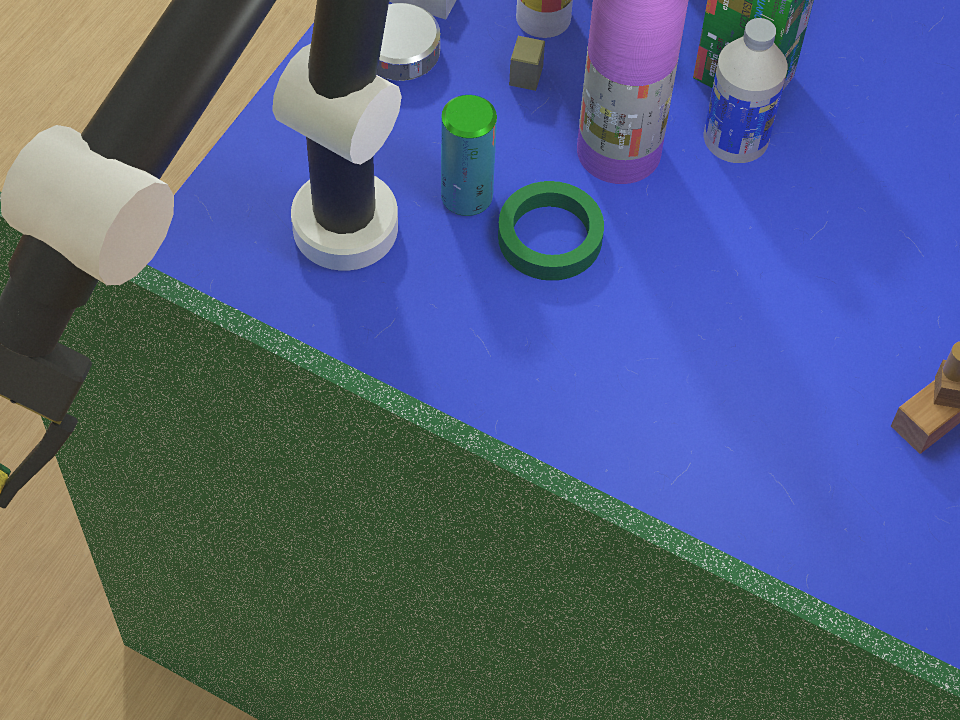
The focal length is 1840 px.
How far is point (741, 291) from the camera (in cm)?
181.9
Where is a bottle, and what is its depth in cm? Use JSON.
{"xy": [746, 94], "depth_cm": 181.0}
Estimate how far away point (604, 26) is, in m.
1.705
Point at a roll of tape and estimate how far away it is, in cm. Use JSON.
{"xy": [557, 199], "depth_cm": 185.6}
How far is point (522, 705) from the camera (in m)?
1.777
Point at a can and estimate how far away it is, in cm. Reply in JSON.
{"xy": [468, 154], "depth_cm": 176.8}
